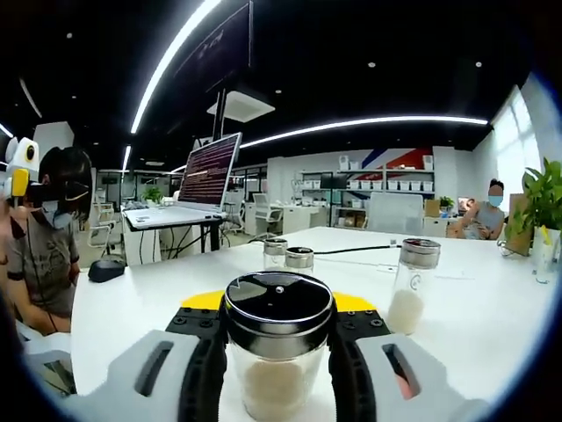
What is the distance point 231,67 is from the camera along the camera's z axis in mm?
392

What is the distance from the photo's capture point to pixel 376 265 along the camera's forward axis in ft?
1.423

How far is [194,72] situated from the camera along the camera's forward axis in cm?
52.2

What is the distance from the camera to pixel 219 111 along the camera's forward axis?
0.632 metres

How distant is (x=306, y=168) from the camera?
566.6 centimetres

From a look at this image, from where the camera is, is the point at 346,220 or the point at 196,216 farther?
the point at 346,220

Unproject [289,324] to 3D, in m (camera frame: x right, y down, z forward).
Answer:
(0.004, 0.047, 0.065)

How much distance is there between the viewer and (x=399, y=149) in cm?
421.2

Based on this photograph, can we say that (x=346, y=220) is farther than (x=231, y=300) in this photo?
Yes

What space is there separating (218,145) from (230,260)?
37.6 cm

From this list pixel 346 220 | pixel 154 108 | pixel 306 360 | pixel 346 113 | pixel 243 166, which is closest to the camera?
pixel 306 360

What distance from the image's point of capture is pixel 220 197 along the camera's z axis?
497mm

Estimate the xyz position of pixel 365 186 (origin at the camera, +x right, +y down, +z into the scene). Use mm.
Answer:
(2436, -662, 4813)

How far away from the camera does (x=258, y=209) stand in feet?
13.189

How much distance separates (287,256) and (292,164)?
577.3 centimetres

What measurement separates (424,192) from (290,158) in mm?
4211

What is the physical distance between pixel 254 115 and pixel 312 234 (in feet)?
10.308

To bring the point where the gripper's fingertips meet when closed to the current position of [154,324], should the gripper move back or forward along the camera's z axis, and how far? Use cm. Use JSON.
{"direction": "forward", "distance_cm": 4.4}

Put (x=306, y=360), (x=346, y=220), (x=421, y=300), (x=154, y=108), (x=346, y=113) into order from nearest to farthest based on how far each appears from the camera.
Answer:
(x=306, y=360)
(x=421, y=300)
(x=154, y=108)
(x=346, y=113)
(x=346, y=220)

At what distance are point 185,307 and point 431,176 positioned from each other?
17.743 feet

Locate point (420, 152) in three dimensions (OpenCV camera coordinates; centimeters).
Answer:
(385.2, -158.1, 380.8)

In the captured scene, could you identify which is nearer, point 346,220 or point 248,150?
point 346,220

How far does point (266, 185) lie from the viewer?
6047 mm

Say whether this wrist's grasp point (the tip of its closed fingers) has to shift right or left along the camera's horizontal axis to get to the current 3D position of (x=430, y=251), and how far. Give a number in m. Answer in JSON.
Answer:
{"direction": "right", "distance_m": 0.156}

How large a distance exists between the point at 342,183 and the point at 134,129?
196.92 inches

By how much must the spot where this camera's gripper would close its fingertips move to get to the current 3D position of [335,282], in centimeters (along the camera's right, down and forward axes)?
(10.5, 9.6, 22.7)

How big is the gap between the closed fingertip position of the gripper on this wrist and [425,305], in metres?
0.193
